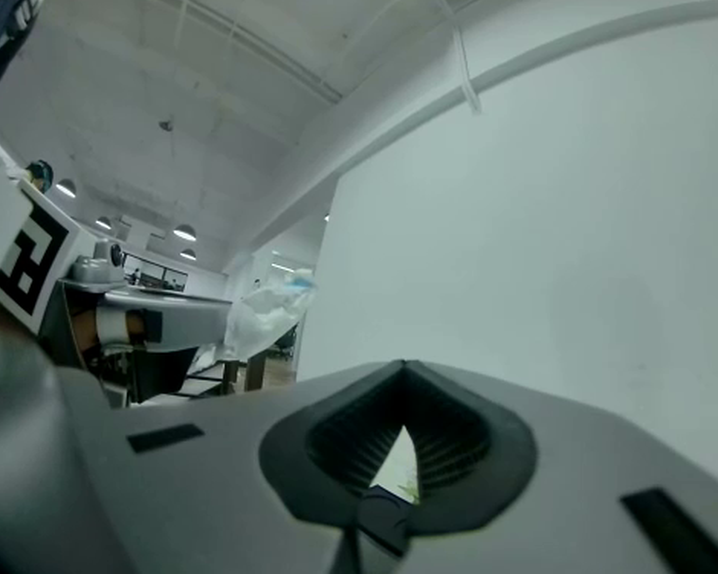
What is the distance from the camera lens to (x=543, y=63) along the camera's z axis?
41.8cm

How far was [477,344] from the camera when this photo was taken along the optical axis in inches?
21.41

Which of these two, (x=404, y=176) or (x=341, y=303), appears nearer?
(x=404, y=176)

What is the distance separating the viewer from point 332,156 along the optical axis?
162.7 cm

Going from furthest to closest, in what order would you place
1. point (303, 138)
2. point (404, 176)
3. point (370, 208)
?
point (303, 138)
point (370, 208)
point (404, 176)

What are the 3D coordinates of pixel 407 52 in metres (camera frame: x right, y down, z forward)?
(0.287, -1.827, 1.213)

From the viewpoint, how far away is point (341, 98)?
203.5 cm

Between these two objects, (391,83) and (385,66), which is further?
(385,66)

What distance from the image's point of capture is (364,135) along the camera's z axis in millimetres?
1296

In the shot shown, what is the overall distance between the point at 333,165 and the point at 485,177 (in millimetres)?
1206

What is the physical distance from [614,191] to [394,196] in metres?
0.810

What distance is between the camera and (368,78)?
1.639 meters

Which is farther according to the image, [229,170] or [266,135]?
[229,170]

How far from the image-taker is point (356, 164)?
52.97 inches

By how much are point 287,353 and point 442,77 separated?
245.59 inches

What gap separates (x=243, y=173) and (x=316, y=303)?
4.213 metres

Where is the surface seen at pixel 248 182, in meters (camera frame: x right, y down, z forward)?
(-2.405, -2.086, 4.425)

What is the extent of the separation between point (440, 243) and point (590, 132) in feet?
1.863

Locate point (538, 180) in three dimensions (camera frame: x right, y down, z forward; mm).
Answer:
(477, -276, 452)

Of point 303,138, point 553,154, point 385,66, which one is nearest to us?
point 553,154

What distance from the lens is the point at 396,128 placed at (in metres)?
1.004

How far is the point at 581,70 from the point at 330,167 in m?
1.551

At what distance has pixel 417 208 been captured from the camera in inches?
32.16
